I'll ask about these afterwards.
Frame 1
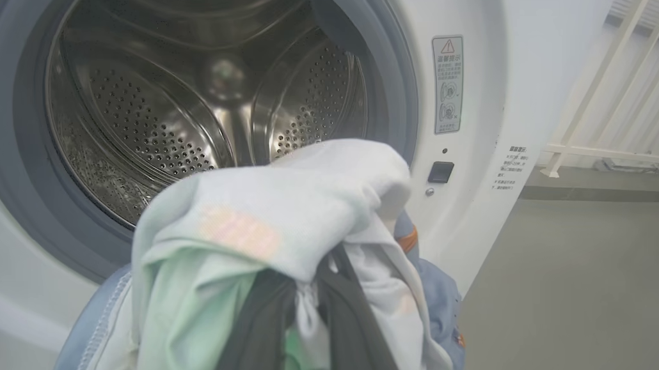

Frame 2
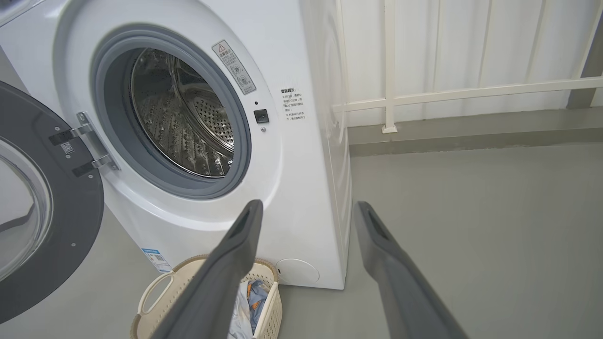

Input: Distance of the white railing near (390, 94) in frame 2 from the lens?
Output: 41.2 in
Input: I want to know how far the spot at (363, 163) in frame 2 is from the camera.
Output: 42.0 in
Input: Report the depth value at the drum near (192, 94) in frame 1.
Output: 19.7 in
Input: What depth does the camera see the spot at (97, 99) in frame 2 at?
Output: 16.7 in
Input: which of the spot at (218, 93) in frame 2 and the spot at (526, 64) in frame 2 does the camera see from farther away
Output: the spot at (526, 64) in frame 2
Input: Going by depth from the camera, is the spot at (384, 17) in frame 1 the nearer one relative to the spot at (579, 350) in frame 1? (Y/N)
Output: Y
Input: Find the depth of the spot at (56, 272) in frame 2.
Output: 17.4 in
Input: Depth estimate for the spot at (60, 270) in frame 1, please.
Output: 9.5 in
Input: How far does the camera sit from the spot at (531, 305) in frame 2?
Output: 17.3 in
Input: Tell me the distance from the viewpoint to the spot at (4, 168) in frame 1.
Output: 7.4 in
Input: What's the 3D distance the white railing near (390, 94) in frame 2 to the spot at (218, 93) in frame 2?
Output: 35.5 in
